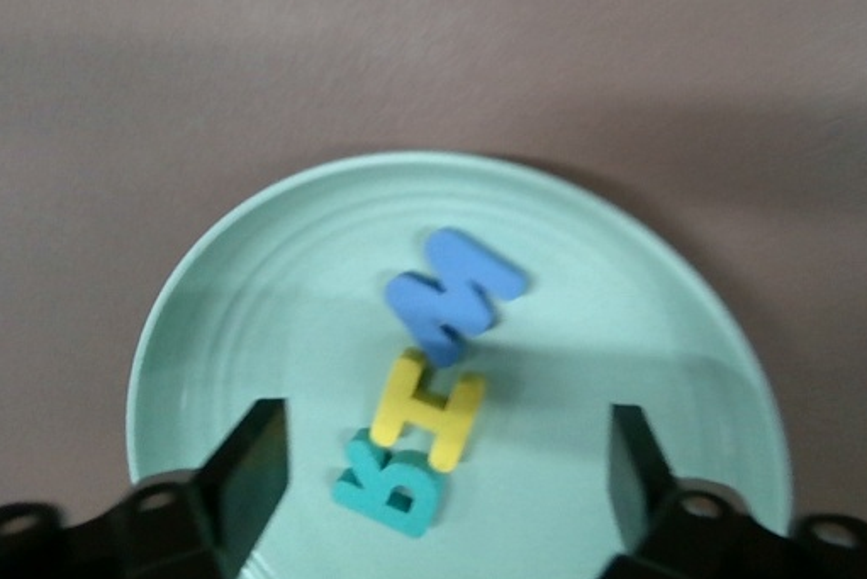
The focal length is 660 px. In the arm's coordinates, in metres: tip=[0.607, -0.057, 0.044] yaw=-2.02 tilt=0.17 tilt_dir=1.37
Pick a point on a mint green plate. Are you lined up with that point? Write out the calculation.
Mint green plate: pixel (272, 309)
Where the gripper would land: (477, 382)
Offset right in the picture ≈ -0.068 m
Offset up in the picture ≈ 0.021 m
Picture right, in the arm's axes = (cos(yaw), sin(yaw)) = (cos(-2.02), sin(-2.02)) = (-0.434, -0.901)
Picture up, in the arm's axes = (-sin(yaw), cos(yaw)) = (0.901, -0.434)
Move = offset right × picture right + offset up × picture up = -0.068 × (-0.434, -0.901) + 0.021 × (0.901, -0.434) = (0.048, 0.052) m
Target = tip + move = (0.607, -0.057) + (0.048, 0.052) = (0.655, -0.005) m
Length of the move = √(0.048² + 0.052²) = 0.071 m
Lined up (within 0.02 m)? 0.071 ≥ 0.02, so no
